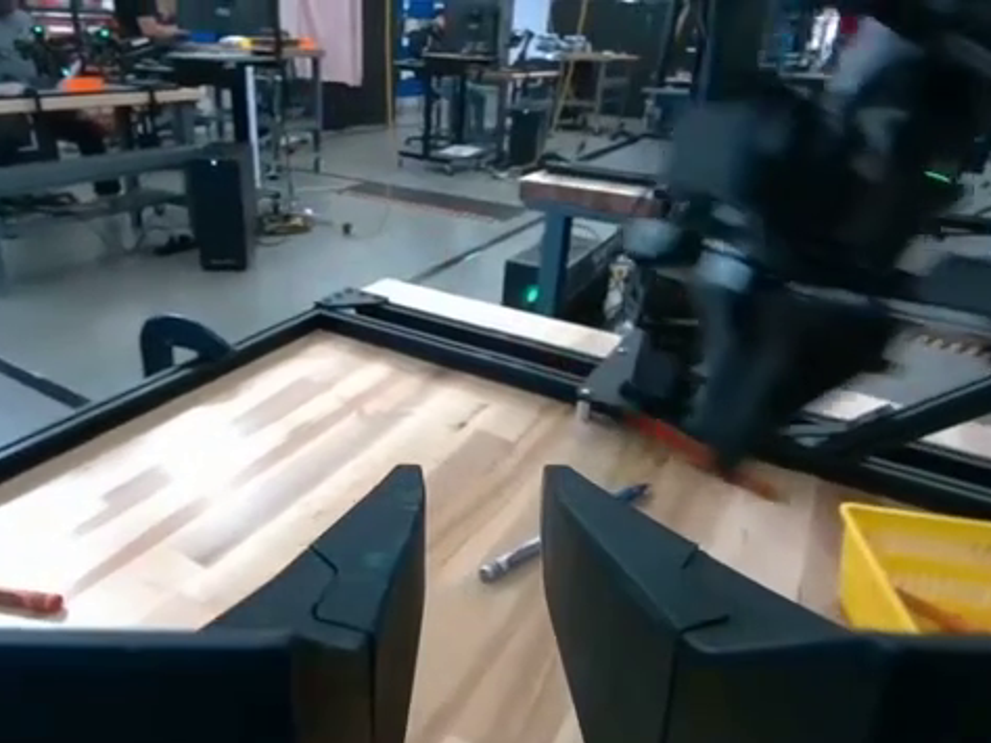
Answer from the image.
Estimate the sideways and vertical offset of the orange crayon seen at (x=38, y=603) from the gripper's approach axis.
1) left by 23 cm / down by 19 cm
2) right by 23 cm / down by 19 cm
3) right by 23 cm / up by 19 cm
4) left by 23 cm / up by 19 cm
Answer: 1)
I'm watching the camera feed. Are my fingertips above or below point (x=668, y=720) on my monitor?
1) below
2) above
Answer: 2)
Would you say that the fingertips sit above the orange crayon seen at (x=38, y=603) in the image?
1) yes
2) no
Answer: 1)
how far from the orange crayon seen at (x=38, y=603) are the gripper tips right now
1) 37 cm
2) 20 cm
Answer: 1)
